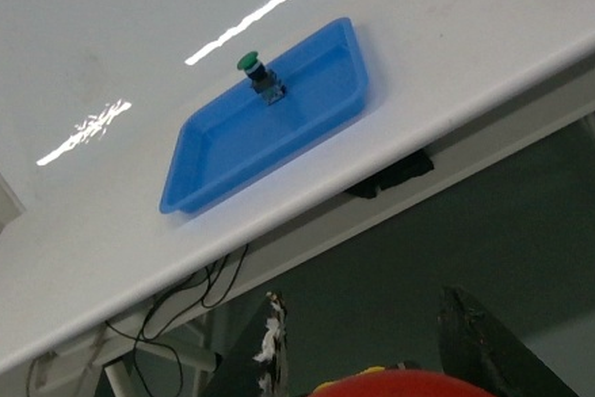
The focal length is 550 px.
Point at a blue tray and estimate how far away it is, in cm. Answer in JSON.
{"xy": [239, 137], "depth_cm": 79.5}
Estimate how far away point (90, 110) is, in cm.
111.9
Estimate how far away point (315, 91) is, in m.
0.752
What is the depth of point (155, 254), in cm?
71.1
